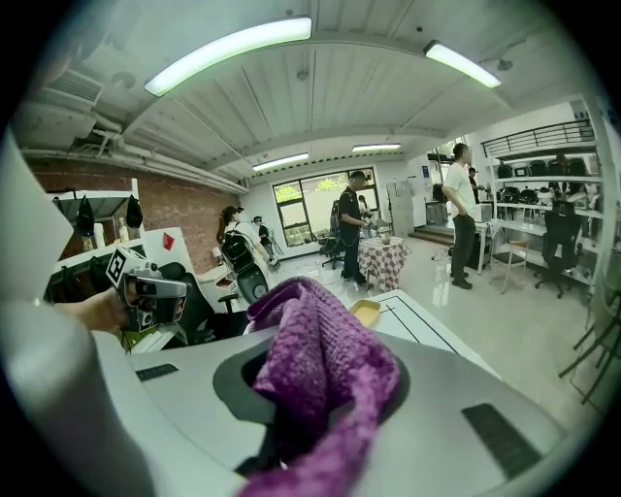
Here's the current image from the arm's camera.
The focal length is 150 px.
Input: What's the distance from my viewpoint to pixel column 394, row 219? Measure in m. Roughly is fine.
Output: About 4.5 m.
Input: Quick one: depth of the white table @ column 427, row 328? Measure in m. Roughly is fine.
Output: About 0.4 m.
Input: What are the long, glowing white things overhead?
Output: They are ceiling lights.
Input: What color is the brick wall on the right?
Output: The brick wall is on the left; it's reddish-brown.
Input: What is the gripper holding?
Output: A purple textured cloth.
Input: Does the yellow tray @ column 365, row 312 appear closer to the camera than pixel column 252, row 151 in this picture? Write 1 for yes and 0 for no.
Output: 1
